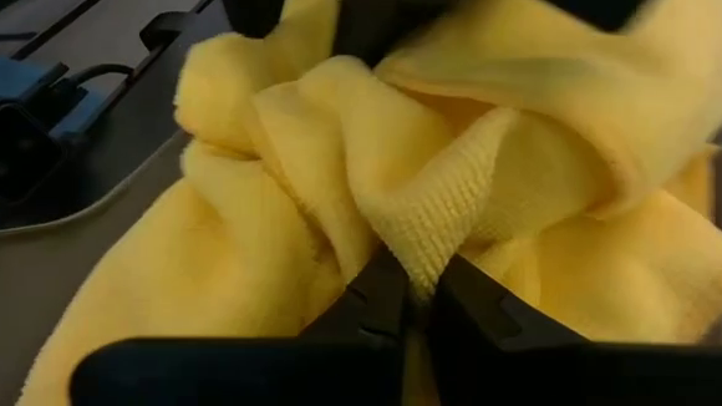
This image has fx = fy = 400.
the bright yellow microfiber towel located at (494, 151) observed depth (inches)	4
L/R of the bright yellow microfiber towel located at (494, 151) w.r.t. gripper	right
the bright yellow microfiber towel located at (494, 151) vertical alignment error from the gripper axis, hand camera (inches; positive means down)	-1
